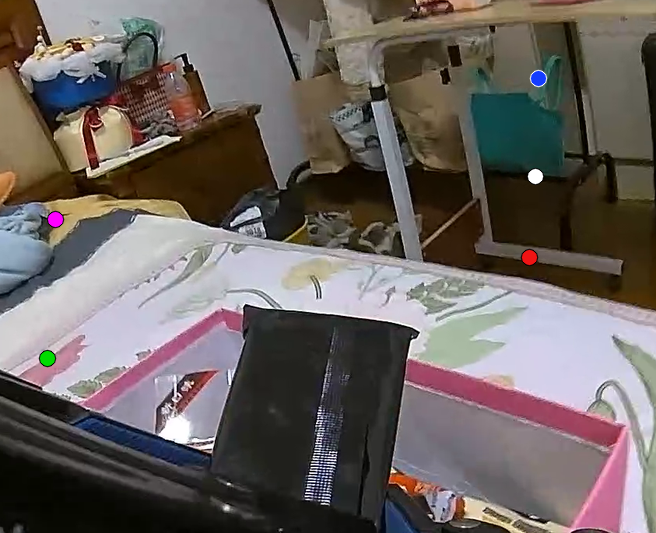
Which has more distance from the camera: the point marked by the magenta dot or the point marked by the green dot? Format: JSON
{"value": "point marked by the magenta dot"}
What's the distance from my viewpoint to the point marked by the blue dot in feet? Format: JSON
{"value_ft": 5.2}
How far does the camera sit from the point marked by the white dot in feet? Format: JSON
{"value_ft": 4.9}
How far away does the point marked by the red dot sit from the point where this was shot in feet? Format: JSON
{"value_ft": 4.4}
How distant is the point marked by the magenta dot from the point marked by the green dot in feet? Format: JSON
{"value_ft": 2.0}
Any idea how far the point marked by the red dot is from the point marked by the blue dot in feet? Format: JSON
{"value_ft": 2.0}
